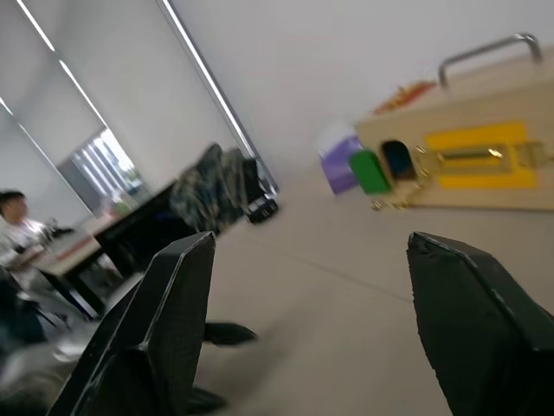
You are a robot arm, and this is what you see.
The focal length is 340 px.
### From this vantage point, how far off is the spot at (x=323, y=68)?
Options: 173.6 cm | 88.9 cm | 45.5 cm | 23.3 cm
88.9 cm

### Can you tell how much farther the camera is from the spot at (x=452, y=159) than from the spot at (x=183, y=303)?
Options: 29.6 cm | 20.9 cm
29.6 cm

### Farther one, the spot at (x=202, y=299) or the spot at (x=224, y=241)?
Options: the spot at (x=202, y=299) | the spot at (x=224, y=241)
the spot at (x=224, y=241)

### camera to the spot at (x=483, y=313) distance pls
Options: 3.3 cm | 6.6 cm
6.6 cm

### How far back from the lens is the spot at (x=429, y=85)?
Options: 20.9 cm | 41.5 cm | 10.5 cm
41.5 cm

